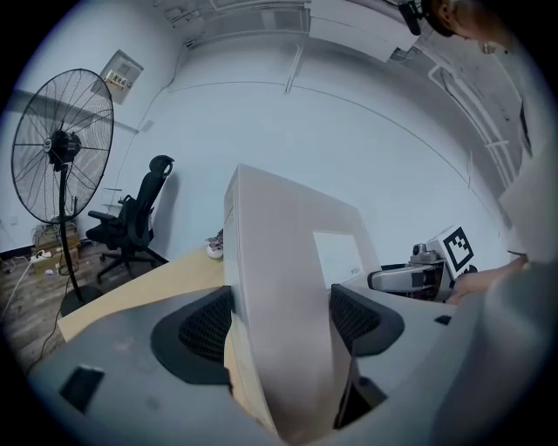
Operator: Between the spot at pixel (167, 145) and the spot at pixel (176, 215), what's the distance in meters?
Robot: 0.780
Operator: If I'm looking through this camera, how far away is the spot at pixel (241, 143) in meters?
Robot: 0.979
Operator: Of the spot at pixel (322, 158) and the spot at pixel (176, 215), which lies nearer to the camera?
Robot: spot at pixel (322, 158)
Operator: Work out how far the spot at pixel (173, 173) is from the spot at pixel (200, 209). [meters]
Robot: 0.515
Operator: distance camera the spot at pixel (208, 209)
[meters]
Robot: 1.058
